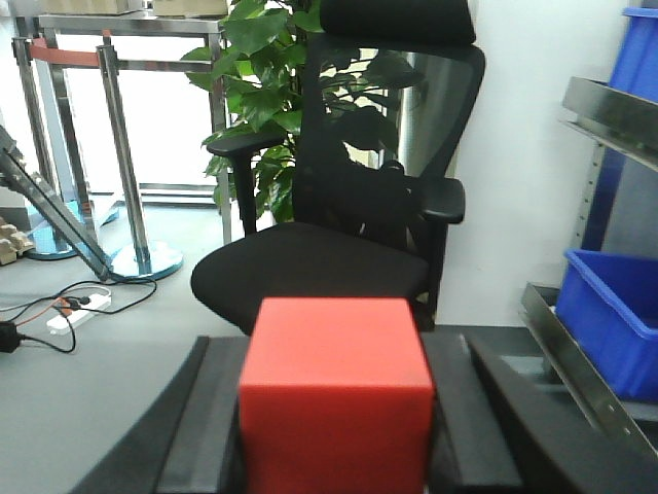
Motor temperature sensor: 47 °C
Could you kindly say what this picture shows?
It shows a gripper with a red block-shaped object in front of a black office chair in an indoor room.
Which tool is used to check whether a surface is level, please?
A spirit level
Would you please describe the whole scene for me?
A red block-shaped object is at the front, between the dark gripper fingers. Behind it are a black office chair with a mesh back and a leafy green plant. Metal posts and cables are on the left, and blue bins and metal shelving are on the right.
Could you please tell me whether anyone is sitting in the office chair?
No, it is unoccupied.
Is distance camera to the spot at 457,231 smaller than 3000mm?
Yep
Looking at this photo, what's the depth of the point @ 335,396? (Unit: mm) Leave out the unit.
79
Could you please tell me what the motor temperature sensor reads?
47 °C
